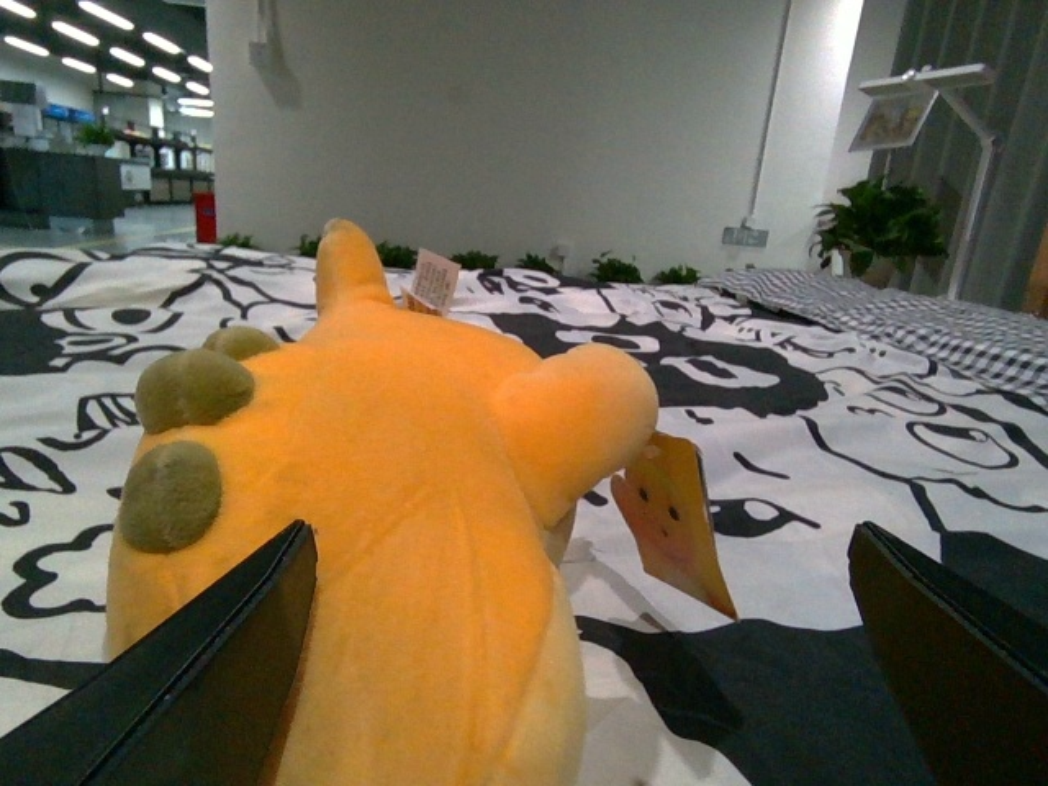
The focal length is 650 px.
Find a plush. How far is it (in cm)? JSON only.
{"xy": [375, 524], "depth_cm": 12.3}
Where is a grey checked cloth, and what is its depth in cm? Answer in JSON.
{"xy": [917, 320], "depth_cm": 97.5}
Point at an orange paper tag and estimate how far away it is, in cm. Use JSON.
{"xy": [672, 524], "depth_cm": 23.7}
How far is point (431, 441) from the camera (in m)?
0.152
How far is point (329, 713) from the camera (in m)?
0.098
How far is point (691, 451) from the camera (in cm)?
20.6
